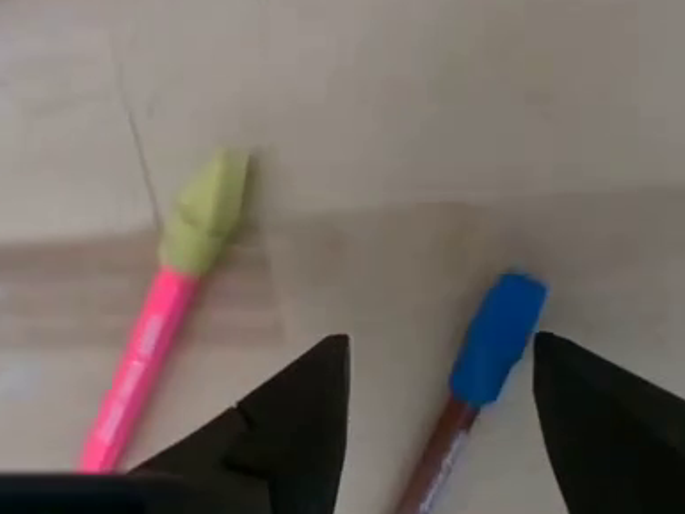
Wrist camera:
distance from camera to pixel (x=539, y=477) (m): 0.122
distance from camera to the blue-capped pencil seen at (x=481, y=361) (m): 0.113
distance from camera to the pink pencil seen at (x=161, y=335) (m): 0.126
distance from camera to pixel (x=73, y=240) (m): 0.125
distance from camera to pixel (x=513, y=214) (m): 0.104
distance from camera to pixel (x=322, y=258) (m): 0.115
